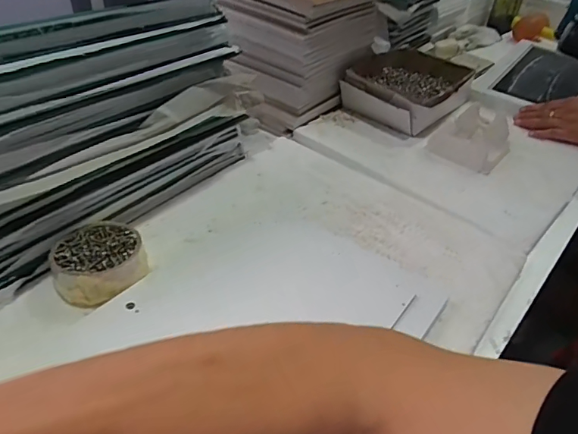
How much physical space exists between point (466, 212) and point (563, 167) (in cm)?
24.2

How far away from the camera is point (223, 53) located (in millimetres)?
596

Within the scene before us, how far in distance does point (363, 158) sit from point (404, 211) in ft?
0.488

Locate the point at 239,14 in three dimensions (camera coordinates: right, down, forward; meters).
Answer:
(-0.076, -0.316, 0.759)

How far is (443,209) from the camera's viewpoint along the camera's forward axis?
2.150 ft

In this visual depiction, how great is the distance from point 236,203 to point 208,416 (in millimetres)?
447

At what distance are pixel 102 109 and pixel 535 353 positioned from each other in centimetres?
163.2

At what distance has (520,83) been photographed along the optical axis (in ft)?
3.239

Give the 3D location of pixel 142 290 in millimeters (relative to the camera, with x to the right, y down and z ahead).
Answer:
(-144, 72, 485)

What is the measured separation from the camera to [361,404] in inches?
8.23

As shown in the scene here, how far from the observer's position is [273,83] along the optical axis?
792mm

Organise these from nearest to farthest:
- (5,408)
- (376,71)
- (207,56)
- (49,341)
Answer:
(5,408)
(49,341)
(207,56)
(376,71)

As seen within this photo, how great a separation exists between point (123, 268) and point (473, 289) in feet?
1.200

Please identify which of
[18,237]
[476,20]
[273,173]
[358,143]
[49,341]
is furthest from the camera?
[476,20]

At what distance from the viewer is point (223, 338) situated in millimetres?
218

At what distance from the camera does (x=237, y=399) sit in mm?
209

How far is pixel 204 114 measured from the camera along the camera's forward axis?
594 millimetres

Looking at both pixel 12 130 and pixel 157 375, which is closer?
pixel 157 375

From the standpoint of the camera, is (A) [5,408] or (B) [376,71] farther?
(B) [376,71]

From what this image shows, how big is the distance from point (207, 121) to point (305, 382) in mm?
448

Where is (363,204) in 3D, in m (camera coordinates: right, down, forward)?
(0.100, -0.017, 0.642)

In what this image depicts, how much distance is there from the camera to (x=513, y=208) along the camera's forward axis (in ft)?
2.172

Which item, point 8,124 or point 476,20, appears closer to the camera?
point 8,124
